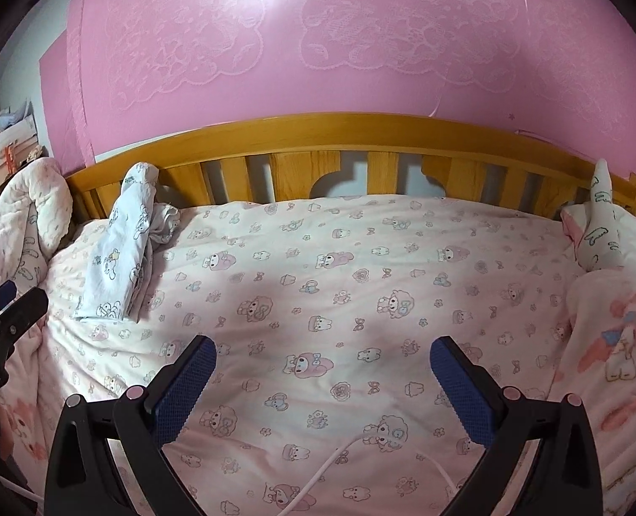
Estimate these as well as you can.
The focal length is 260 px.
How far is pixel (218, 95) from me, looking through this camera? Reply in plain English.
It's roughly 14.9 inches from the lens.

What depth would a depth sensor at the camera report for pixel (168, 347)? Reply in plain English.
I'd estimate 10.9 inches.

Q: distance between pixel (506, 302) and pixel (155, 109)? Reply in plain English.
~27.3 inches

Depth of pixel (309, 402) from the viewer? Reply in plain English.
That's 8.7 inches.

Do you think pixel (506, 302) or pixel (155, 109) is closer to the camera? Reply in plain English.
Pixel (506, 302) is in front.

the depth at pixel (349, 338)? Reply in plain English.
It's 10.5 inches away.

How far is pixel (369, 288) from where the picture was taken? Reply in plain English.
It's roughly 12.1 inches from the lens.

